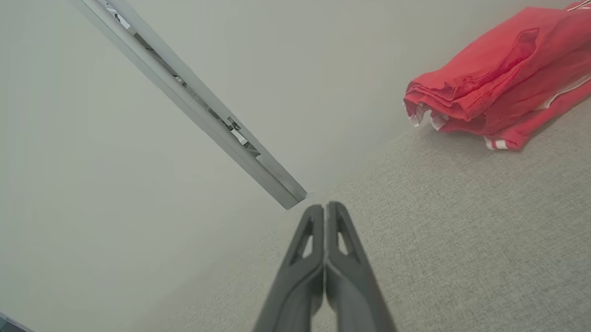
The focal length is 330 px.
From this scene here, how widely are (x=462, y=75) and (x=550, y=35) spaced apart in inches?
2.92

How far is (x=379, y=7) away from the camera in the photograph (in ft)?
2.083

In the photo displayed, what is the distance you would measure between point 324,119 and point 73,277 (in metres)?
0.853

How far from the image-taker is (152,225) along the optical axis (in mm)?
884

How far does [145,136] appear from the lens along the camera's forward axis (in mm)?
783

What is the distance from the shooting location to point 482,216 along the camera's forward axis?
0.237 metres

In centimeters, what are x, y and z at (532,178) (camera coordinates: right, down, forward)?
(17.7, 0.9, 23.3)

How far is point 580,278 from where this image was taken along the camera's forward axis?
0.162 meters

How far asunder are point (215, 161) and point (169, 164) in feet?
0.357

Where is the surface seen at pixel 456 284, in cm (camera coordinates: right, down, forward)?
(10.8, 8.0, 20.9)

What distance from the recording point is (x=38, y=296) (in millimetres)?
1006

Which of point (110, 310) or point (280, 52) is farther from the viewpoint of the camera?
point (110, 310)

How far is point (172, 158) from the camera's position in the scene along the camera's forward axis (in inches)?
31.64

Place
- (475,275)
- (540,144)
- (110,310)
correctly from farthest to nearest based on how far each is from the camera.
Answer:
(110,310)
(540,144)
(475,275)

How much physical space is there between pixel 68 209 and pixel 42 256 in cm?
19.8

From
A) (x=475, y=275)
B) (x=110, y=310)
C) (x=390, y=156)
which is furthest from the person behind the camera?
(x=110, y=310)

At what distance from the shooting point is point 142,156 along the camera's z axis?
803mm

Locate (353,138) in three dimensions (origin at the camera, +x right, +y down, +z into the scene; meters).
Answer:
(0.133, -0.064, 0.757)

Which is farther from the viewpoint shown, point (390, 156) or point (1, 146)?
point (1, 146)

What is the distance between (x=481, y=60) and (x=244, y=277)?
36.5cm

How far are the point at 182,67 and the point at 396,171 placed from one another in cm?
53.6

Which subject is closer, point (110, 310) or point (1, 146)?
point (1, 146)

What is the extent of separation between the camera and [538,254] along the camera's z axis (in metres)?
0.187
